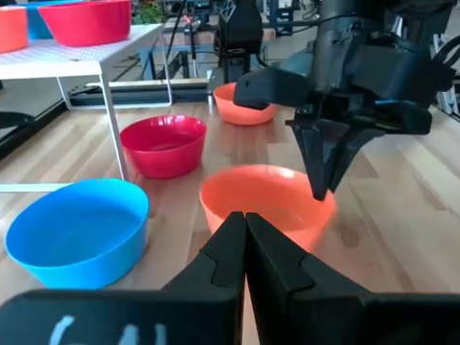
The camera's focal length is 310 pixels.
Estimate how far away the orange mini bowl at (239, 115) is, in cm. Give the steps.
True span ≈ 10.8 cm
Edges: (213, 93), (265, 121)
Apparent span = √((265 − 213)² + (121 − 93)²) = 59 px
Distance = focal length × true span ÷ apparent span = 310 × 10.8 ÷ 59 = 56.7 cm
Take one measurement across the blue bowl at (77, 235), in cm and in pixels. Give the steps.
True span ≈ 11.2 cm
Edges: (7, 234), (145, 234)
Apparent span = 145 − 7 = 138 px
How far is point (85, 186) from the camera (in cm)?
31.2
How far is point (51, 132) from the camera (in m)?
0.545
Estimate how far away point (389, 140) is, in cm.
46.1
